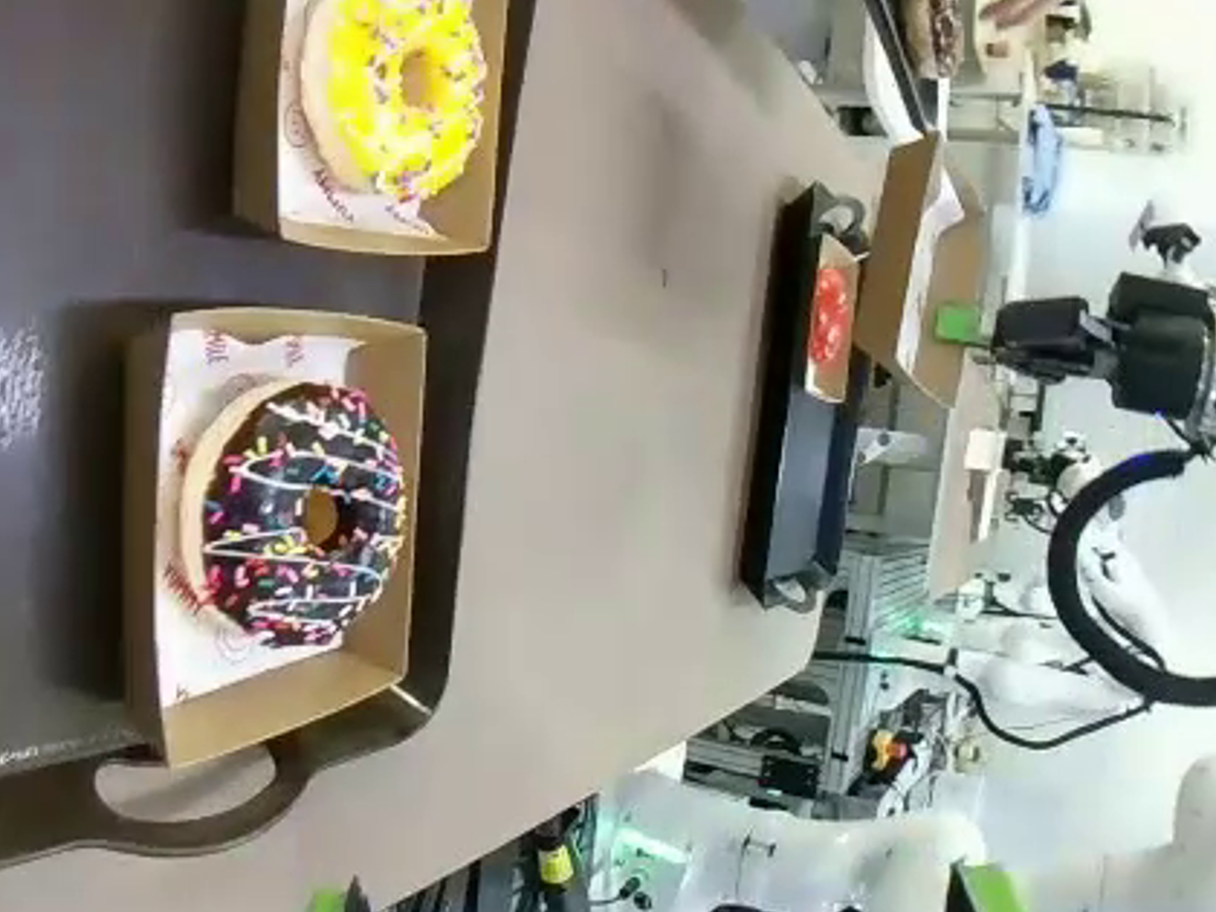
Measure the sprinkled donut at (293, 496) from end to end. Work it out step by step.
Real size ≈ 9.1 cm
Edge pixels: (292, 383), (292, 644)
Size in the image = 644 - 383 = 261 px
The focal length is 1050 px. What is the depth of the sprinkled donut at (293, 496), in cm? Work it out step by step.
Distance from the camera = focal length · real size / size in the image = 1050 · 9.1 / 261 = 36.6 cm
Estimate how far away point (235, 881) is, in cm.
38.8
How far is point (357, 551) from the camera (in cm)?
36.9
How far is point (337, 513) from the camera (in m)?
0.37
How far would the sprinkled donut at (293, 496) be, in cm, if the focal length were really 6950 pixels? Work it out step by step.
Distance from the camera = focal length · real size / size in the image = 6950 · 9.1 / 261 = 242.3 cm
